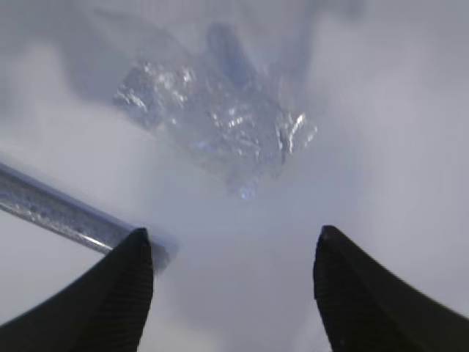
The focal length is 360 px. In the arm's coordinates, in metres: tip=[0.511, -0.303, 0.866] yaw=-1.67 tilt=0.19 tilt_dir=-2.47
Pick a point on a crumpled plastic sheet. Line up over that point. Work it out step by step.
Crumpled plastic sheet: at (220, 121)
Spot straight below the gripper: (210, 138)
Offset right in the image ≈ 0.005 m
Offset up in the image ≈ 0.010 m
Image right, in the arm's axes = (cos(yaw), sin(yaw)) = (cos(-1.67), sin(-1.67)) = (-0.099, -0.995)
Image up, in the arm's axes = (-sin(yaw), cos(yaw)) = (0.995, -0.099)
Move = offset right · image right + offset up · image up = 0.005 · (-0.099, -0.995) + 0.010 · (0.995, -0.099) = (0.009, -0.006) m
New position = tip + move = (0.511, -0.303) + (0.009, -0.006) = (0.520, -0.309) m
Distance to move = √(0.009² + (-0.006)²) = 0.011 m
Lined up before the move (within 0.02 m)? 0.011 < 0.02, so yes
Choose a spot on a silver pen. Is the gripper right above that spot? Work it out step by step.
Silver pen: at (69, 213)
Spot straight below the gripper: (210, 138)
Offset right in the image ≈ -0.072 m
Offset up in the image ≈ -0.031 m
Image right, in the arm's axes = (cos(yaw), sin(yaw)) = (cos(-1.67), sin(-1.67)) = (-0.099, -0.995)
Image up, in the arm's axes = (-sin(yaw), cos(yaw)) = (0.995, -0.099)
Move = offset right · image right + offset up · image up = -0.072 · (-0.099, -0.995) + (-0.031) · (0.995, -0.099) = (-0.024, 0.075) m
New position = tip + move = (0.511, -0.303) + (-0.024, 0.075) = (0.487, -0.228) m
Distance to move = √((-0.024)² + 0.075²) = 0.079 m
Lined up (within 0.02 m)? 0.079 ≥ 0.02, so no
